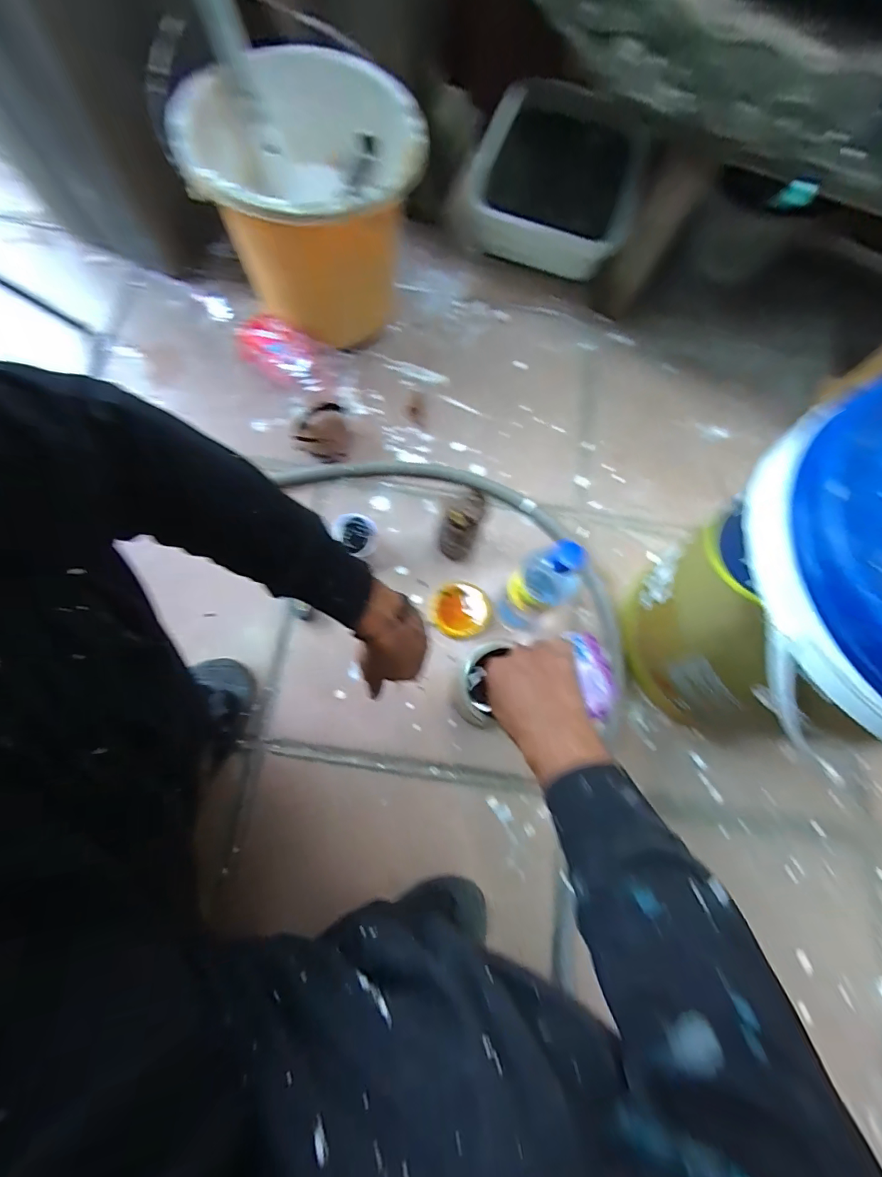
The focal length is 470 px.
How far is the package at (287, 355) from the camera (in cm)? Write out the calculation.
Edge pixels: (236, 329), (326, 382)
Real size ~ 16.7 cm
Apparent size = sqrt((326 - 236)**2 + (382 - 329)**2) = 104 px
Depth = focal length * real size / apparent size = 470 * 16.7 / 104 = 75.5 cm
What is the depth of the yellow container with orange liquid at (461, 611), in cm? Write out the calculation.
Edge pixels: (431, 612), (492, 612)
Real size ~ 8.8 cm
Apparent size = 492 - 431 = 61 px
Depth = focal length * real size / apparent size = 470 * 8.8 / 61 = 67.8 cm
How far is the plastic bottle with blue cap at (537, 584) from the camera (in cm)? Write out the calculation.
Edge pixels: (498, 615), (586, 552)
Real size ~ 13.6 cm
Apparent size = sqrt((586 - 498)**2 + (615 - 552)**2) = 108 px
Depth = focal length * real size / apparent size = 470 * 13.6 / 108 = 59.2 cm
